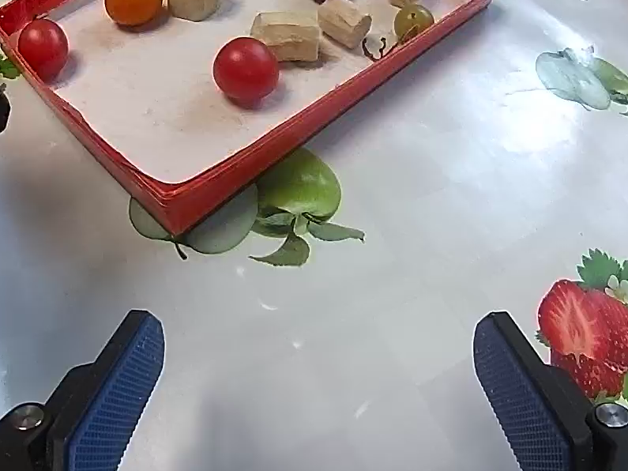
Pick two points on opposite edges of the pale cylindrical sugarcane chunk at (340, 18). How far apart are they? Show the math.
Physical span ≈ 3.2 cm
Opposite edges: (320, 5), (366, 36)
Apparent span = √((366 − 320)² + (36 − 5)²) = 55 px
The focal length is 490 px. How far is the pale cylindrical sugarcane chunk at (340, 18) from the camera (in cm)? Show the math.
Distance from the camera = focal length × physical span / apparent span = 490 × 3.2 / 55 = 28.5 cm
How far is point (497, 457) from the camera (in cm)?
14.8
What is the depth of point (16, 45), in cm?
25.1
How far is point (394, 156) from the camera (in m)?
0.234
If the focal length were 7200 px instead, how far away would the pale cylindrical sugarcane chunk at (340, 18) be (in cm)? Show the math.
Distance from the camera = focal length × physical span / apparent span = 7200 × 3.2 / 55 = 418.9 cm
